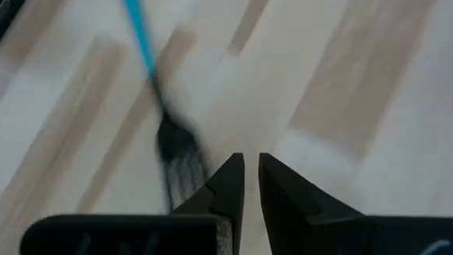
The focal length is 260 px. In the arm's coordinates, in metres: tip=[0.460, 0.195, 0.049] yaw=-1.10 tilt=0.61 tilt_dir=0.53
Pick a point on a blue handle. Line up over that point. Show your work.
Blue handle: at (134, 12)
Spot straight below the gripper: (249, 169)
Error right in the image ≈ -0.079 m
Error up in the image ≈ 0.109 m
Image right, in the arm's axes = (cos(yaw), sin(yaw)) = (cos(-1.10), sin(-1.10)) = (0.454, -0.891)
Image up, in the arm's axes = (-sin(yaw), cos(yaw)) = (0.891, 0.454)
Move = error right * image right + error up * image up = -0.079 * (0.454, -0.891) + 0.109 * (0.891, 0.454) = (0.061, 0.120) m
New position = tip + move = (0.460, 0.195) + (0.061, 0.120) = (0.521, 0.315) m
Distance to move = sqrt(0.061^2 + 0.120^2) = 0.135 m
Lined up before moving (within 0.02 m)? 0.135 >= 0.02, so no
